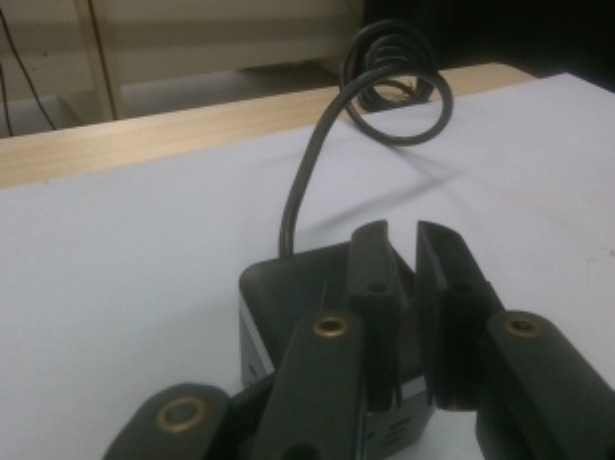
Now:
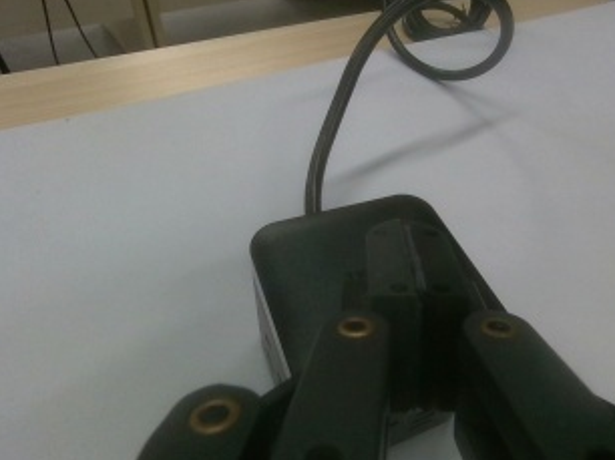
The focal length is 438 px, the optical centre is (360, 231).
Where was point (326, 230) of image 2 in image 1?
[303, 267]
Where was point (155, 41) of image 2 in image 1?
[114, 111]
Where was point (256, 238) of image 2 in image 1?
[243, 275]
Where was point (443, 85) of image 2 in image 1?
[395, 149]
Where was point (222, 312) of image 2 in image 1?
[202, 354]
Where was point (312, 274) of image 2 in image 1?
[294, 304]
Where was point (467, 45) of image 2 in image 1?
[415, 115]
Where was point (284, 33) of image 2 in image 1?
[250, 105]
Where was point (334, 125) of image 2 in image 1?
[303, 183]
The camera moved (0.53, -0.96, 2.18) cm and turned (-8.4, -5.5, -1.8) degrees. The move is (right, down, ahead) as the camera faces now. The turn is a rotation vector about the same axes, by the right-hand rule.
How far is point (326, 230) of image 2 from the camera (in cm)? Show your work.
Same point in image 1: (303, 267)
Lens distortion: small
Without the rotation = (303, 267) rotated by (8.4, 5.5, 1.8) degrees = (345, 201)
Parallax in y = 201 - 230 = -29 px
Pixels from centre = 201 - 231 = -30 px
Depth = (focal length · move down - pixels from centre · move ahead) / parallax = (438 · (-0.96) - (-30) · 2.18) / (-29) = (-420.48 - (-65.4)) / (-29) = -355.08 / (-29) = 12.2 cm
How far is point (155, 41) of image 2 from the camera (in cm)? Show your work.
Same point in image 1: (114, 111)
Lens distortion: small
Without the rotation = (114, 111) rotated by (8.4, 5.5, 1.8) degrees = (160, 39)
Parallax in x = 160 - 155 = 5 px, too small to triangulate
Estimated depth ≈ 128.3 cm
